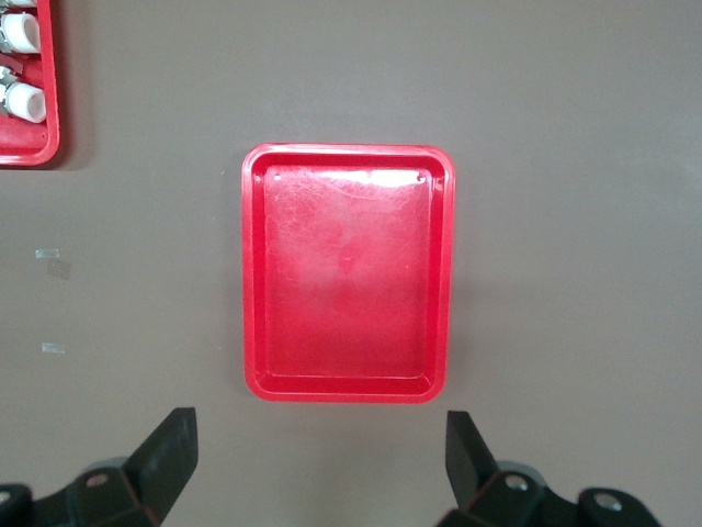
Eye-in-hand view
Q1. what correction lines the end effector up with the plain red tray at pixel (x=347, y=225)? horizontal and vertical
Reply in plain English.
A1. Go 6 millimeters right and 65 millimeters up.

Q2. How far should I advance the hand so its fingertips are level with the plain red tray at pixel (x=347, y=225)? Reply in plain English.
A2. Roughly 404 millimeters ahead of the tips.

